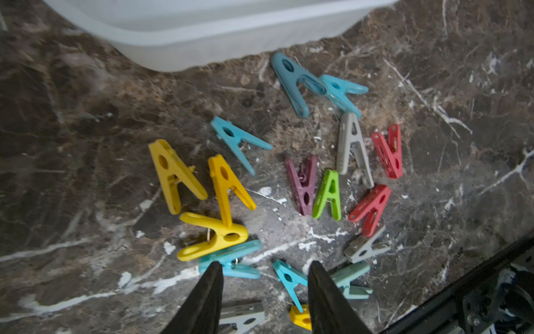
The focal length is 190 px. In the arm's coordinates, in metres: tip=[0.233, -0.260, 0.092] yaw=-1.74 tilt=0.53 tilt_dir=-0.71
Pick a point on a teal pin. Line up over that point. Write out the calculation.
Teal pin: pixel (288, 280)
Going straight down, the gripper lands at: (241, 227)
Offset right in the picture ≈ 0.047 m
Offset up in the picture ≈ -0.054 m
Picture right, in the arm's axes = (cos(yaw), sin(yaw)) = (cos(-1.74), sin(-1.74)) = (-0.168, -0.986)
Picture up, in the arm's axes = (-sin(yaw), cos(yaw)) = (0.986, -0.168)
Move = offset right × picture right + offset up × picture up = 0.047 × (-0.168, -0.986) + (-0.054) × (0.986, -0.168) = (-0.061, -0.037) m
New position = tip + move = (0.233, -0.260) + (-0.061, -0.037) = (0.172, -0.297) m
Length of the move = √((-0.061)² + (-0.037)²) = 0.071 m
Lined up already (within 0.02 m)? 0.071 ≥ 0.02, so no
